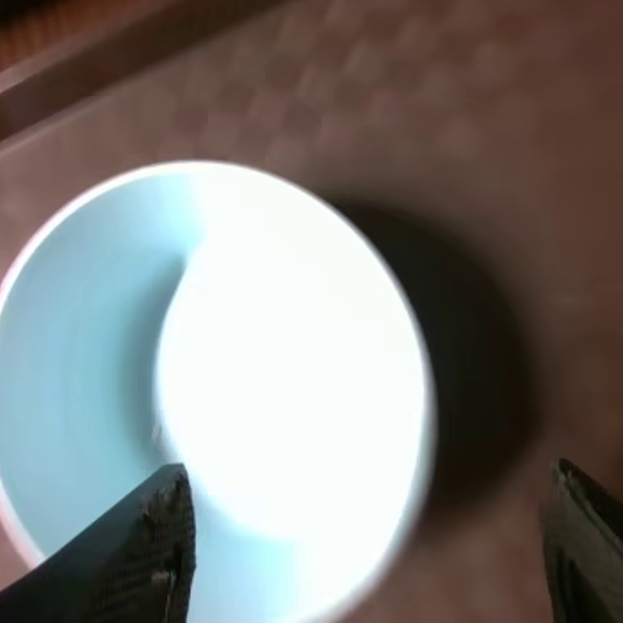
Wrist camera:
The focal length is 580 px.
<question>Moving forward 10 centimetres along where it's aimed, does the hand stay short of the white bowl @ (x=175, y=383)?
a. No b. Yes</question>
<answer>a. No</answer>
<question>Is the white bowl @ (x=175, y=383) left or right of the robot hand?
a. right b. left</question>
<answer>b. left</answer>
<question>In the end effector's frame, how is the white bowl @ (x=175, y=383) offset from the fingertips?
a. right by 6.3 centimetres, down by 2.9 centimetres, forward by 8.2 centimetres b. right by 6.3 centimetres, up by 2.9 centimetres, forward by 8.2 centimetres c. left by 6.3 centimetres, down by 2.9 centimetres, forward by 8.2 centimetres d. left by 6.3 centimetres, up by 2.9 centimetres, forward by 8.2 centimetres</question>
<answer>c. left by 6.3 centimetres, down by 2.9 centimetres, forward by 8.2 centimetres</answer>
